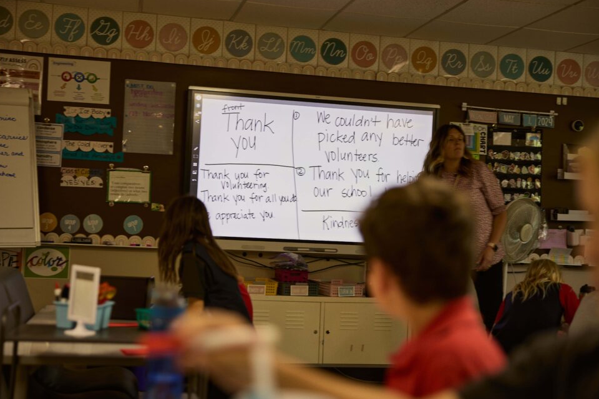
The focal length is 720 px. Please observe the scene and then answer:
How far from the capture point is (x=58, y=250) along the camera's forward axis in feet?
17.0

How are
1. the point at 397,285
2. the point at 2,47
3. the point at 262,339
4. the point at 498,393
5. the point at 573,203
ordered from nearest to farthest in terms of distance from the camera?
1. the point at 262,339
2. the point at 498,393
3. the point at 397,285
4. the point at 2,47
5. the point at 573,203

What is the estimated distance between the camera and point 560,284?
13.2ft

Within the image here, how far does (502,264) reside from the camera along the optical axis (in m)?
4.94

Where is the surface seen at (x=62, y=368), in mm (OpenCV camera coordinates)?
(-1120, 798, 3401)

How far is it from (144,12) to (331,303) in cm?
254

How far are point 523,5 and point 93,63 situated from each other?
120 inches

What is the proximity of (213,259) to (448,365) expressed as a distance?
2163mm

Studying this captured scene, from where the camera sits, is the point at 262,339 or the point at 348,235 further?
the point at 348,235

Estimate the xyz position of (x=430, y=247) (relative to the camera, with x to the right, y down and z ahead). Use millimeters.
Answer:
(207, 75, 1136)

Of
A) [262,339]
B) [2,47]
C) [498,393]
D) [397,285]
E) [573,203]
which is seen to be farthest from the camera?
[573,203]

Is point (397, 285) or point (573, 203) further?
point (573, 203)

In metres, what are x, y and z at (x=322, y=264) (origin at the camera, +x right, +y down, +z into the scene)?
(0.18, 0.51, 5.61)

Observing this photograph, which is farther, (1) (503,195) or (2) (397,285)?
(1) (503,195)

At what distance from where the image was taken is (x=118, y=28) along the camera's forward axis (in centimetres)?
526

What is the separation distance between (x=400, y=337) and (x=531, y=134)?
79.5 inches

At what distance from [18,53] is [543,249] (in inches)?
171

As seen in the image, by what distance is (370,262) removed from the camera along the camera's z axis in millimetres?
1218

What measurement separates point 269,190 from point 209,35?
4.10ft

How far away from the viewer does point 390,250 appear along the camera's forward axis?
1.16 m

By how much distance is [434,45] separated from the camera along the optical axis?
582cm

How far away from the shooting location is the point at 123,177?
526 cm

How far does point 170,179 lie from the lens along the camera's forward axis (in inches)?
210
